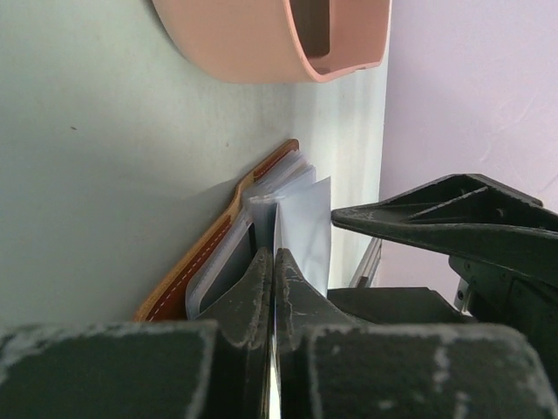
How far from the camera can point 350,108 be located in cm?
36.4

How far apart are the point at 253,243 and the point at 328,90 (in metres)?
0.171

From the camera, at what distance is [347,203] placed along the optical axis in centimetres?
40.1

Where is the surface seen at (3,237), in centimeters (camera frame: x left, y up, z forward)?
(5.5, -0.6, 7.5)

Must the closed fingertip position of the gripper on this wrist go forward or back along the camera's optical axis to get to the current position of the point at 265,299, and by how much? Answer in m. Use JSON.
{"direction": "back", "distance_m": 0.057}

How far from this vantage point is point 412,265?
2.434 ft

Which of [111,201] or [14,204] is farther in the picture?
[111,201]

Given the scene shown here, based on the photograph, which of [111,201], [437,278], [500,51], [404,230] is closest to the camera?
[111,201]

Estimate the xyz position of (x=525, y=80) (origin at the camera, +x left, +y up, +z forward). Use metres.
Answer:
(-0.386, 0.202, 0.583)

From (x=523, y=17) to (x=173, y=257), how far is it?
2.191 feet

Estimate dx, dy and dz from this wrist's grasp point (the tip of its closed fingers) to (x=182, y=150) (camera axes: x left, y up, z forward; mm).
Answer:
(31, 38, -23)

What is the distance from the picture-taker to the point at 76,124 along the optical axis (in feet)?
0.286

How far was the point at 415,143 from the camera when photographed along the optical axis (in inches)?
26.46

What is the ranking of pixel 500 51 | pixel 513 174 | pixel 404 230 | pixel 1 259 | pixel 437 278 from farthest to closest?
1. pixel 437 278
2. pixel 513 174
3. pixel 500 51
4. pixel 404 230
5. pixel 1 259

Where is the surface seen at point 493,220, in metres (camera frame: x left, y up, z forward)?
(-0.108, -0.005, 0.188)

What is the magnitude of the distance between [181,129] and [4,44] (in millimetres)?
57

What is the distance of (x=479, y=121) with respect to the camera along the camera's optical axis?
0.623 meters

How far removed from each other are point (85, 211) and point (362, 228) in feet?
0.438

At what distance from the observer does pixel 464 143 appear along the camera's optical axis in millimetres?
641

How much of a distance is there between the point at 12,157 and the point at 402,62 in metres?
0.671

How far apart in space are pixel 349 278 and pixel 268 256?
0.351 m

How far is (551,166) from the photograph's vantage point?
1.975 ft

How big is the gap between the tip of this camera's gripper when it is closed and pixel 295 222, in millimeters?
35

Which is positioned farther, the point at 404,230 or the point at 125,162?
the point at 404,230

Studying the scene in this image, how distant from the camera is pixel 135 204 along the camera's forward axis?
0.108 metres

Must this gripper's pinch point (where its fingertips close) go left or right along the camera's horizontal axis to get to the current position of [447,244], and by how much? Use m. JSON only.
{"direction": "right", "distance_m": 0.079}

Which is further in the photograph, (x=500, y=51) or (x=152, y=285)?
(x=500, y=51)
